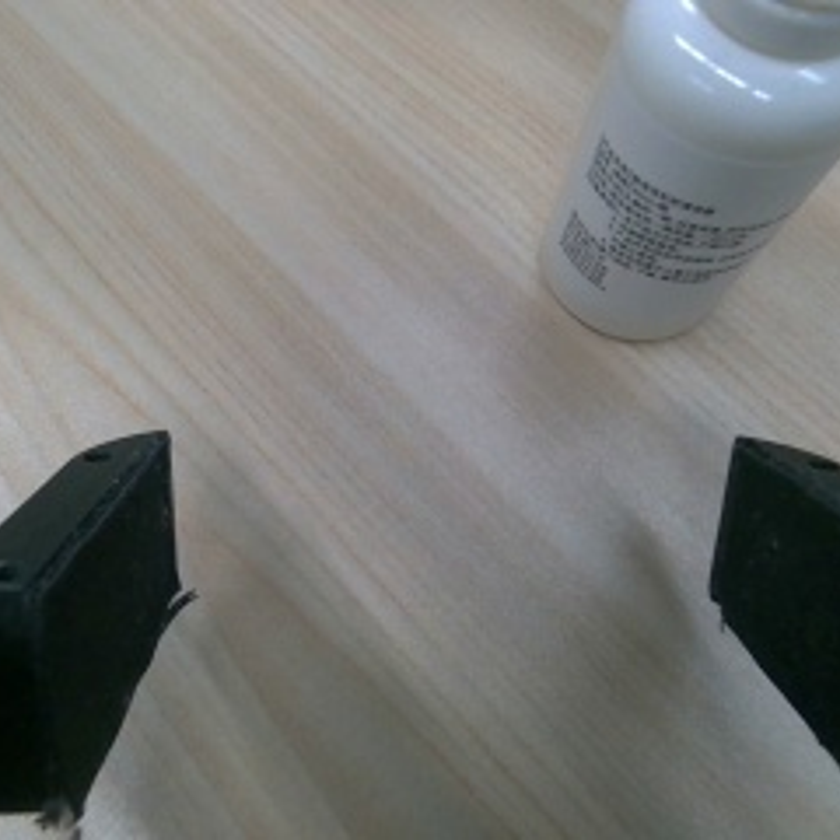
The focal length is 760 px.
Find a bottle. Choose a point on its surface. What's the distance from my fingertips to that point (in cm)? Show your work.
Where the fingertips would meet: at (429, 478), depth ≈ 11.2 cm
Bottle: at (712, 159), depth ≈ 8.5 cm
Forward = object depth - fingertip depth = 8.5 - 11.2 = -2.7 cm
Right of the fingertips ≈ 3.0 cm
Down from the fingertips ≈ -3.8 cm
Total distance = √(forward² + right² + down²) = √((-2.7)² + 3.0² + (-3.8)²) = 5.5 cm
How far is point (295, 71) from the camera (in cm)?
14.3
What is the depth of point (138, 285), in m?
0.128
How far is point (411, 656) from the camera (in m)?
0.108
